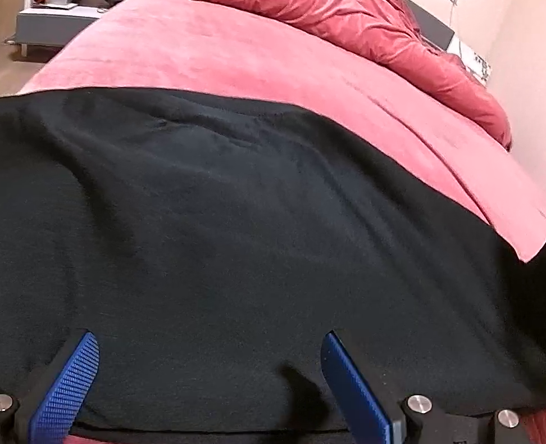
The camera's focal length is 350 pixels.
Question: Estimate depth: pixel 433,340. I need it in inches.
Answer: 7 inches

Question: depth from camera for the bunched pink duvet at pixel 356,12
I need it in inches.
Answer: 41 inches

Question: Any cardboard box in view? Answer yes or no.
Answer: no

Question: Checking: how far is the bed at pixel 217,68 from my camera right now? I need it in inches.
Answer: 16 inches

